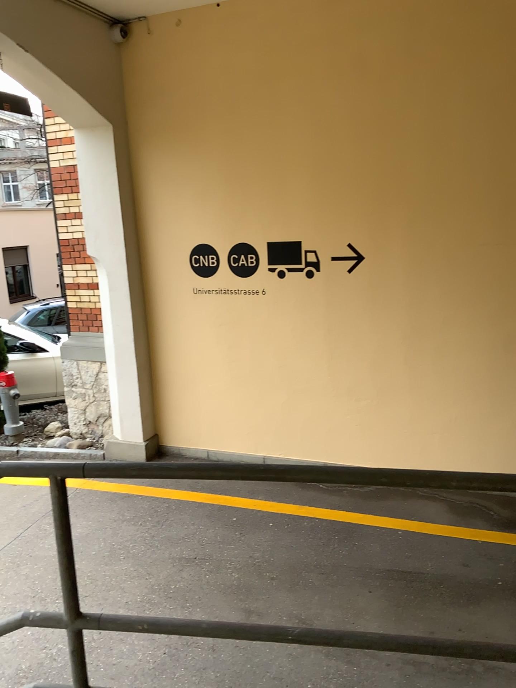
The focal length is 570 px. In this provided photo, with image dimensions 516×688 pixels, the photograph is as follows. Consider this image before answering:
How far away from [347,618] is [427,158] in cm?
344

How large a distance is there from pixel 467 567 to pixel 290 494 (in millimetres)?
1498

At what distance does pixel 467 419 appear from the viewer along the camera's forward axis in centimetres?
491

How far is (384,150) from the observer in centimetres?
468

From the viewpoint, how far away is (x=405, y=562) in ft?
13.3

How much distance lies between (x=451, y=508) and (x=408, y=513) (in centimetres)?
36

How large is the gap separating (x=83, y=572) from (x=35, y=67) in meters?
3.77

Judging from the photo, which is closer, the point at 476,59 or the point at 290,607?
the point at 290,607

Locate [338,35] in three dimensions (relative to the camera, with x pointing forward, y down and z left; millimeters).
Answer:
(4625, -2443, -662)

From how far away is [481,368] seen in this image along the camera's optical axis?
478 centimetres

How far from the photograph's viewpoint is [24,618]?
1492 millimetres

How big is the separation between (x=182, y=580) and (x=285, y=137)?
3.66 metres

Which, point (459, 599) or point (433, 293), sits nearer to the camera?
point (459, 599)

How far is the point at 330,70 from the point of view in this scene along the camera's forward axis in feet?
15.4

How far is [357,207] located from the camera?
4875 millimetres

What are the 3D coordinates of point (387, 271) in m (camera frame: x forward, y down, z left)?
(4.91, -0.56, -1.12)

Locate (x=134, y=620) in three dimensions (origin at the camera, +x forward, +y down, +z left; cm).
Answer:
(155, 77, 33)

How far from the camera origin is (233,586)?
152 inches

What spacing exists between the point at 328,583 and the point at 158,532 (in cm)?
147

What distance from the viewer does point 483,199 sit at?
4496mm
